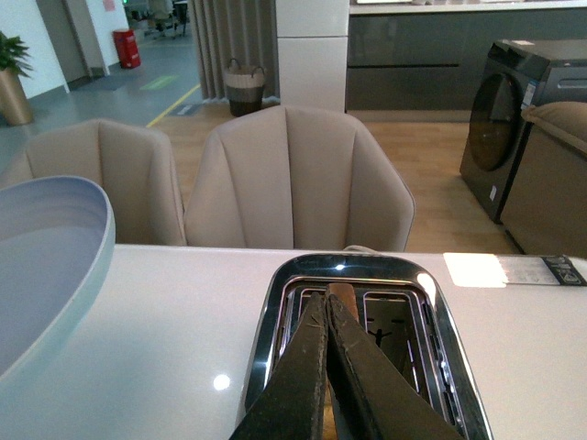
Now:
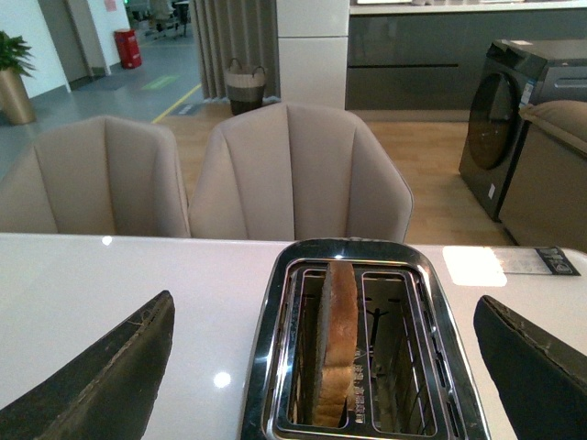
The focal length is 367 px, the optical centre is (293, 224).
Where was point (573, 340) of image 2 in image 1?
[584, 355]
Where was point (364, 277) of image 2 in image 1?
[366, 297]
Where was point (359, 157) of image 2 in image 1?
[359, 161]
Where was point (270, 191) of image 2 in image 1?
[268, 196]
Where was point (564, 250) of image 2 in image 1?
[572, 259]
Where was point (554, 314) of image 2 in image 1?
[563, 327]
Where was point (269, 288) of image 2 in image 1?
[265, 307]
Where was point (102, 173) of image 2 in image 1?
[96, 178]
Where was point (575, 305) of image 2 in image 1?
[584, 318]
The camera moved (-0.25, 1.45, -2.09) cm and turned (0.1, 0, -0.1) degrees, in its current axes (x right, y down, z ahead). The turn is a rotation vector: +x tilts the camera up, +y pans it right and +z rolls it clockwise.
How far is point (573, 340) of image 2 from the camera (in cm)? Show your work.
Same point in image 1: (584, 355)
Lens distortion: small
Corrected for the turn = (584, 355) rotated by (-0.1, 0, 0.1) degrees = (584, 356)
Disparity in y = 356 - 340 = 16 px
Pixels from centre = 356 - 224 = 132 px
Depth = (focal length * move down - pixels from centre * move ahead) / disparity = (367 * 1.45 - 132 * (-2.09)) / 16 = (532.15 - (-275.88)) / 16 = 808.03 / 16 = 50.5 cm
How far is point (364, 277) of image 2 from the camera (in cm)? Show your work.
Same point in image 1: (366, 297)
Lens distortion: small
Corrected for the turn = (366, 297) rotated by (-0.1, 0, 0.1) degrees = (366, 298)
Disparity in y = 298 - 277 = 21 px
Pixels from centre = 298 - 224 = 74 px
Depth = (focal length * move down - pixels from centre * move ahead) / disparity = (367 * 1.45 - 74 * (-2.09)) / 21 = (532.15 - (-154.66)) / 21 = 686.81 / 21 = 32.7 cm
